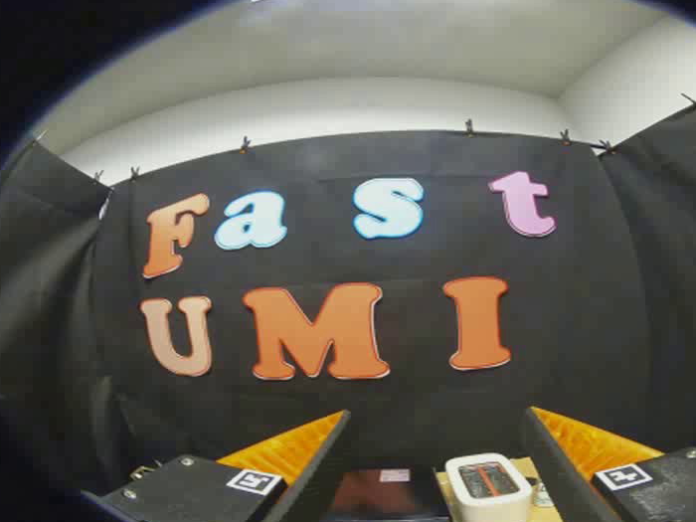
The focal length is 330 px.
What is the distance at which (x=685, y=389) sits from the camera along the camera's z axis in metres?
0.50

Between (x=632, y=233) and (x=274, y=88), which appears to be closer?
(x=632, y=233)

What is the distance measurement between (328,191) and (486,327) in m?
0.67

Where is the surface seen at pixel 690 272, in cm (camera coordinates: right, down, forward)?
(100.5, -0.7, 57.3)

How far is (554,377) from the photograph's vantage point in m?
0.74

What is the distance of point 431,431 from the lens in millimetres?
747

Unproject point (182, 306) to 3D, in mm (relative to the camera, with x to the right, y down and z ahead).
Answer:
(-547, 142, 953)

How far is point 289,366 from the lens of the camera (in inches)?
33.57

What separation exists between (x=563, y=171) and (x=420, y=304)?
2.531ft

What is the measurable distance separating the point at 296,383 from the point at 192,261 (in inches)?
21.80

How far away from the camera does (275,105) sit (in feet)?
6.24

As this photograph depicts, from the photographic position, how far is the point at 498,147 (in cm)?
100.4

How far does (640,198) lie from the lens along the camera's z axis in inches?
31.12

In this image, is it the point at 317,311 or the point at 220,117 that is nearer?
the point at 317,311

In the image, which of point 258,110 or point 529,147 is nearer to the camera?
point 529,147

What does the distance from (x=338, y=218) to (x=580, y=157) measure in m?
0.94

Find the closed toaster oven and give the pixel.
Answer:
(390,512)

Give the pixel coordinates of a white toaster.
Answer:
(490, 490)

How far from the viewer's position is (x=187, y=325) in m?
0.94
